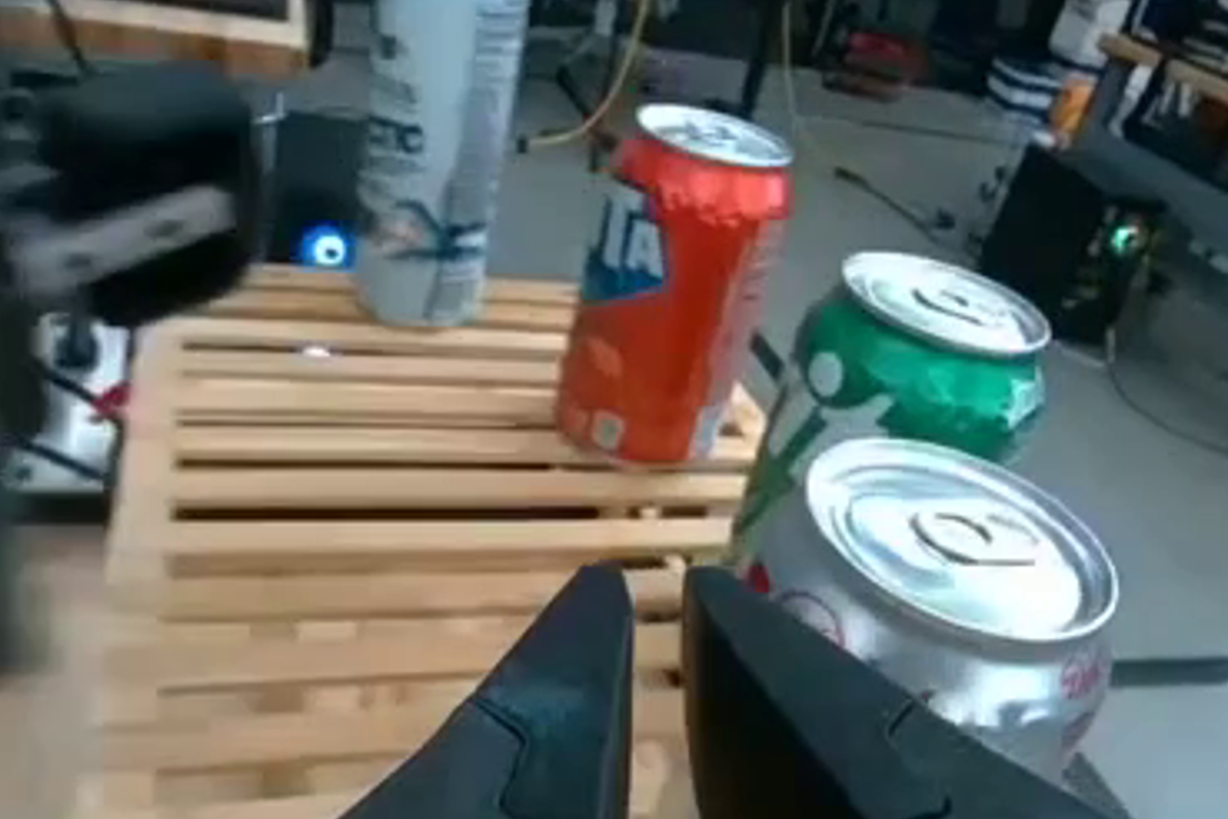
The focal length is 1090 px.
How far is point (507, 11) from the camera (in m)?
0.408
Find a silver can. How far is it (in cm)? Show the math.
Location: (926, 557)
Edge pixels: (805, 479), (1107, 680)
Size in the image = √((1107 - 805)² + (680 - 479)²) = 363 px
Actual size ≈ 6.3 cm
Distance from the camera = focal length × actual size / size in the image = 1090 × 6.3 / 363 = 18.9 cm
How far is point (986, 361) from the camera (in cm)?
26.0
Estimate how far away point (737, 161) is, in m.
0.354
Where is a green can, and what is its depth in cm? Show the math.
Location: (920, 341)
Edge pixels: (780, 389), (1006, 459)
Size in the image = √((1006 - 780)² + (459 - 389)²) = 237 px
Actual size ≈ 5.8 cm
Distance from the camera = focal length × actual size / size in the image = 1090 × 5.8 / 237 = 26.7 cm
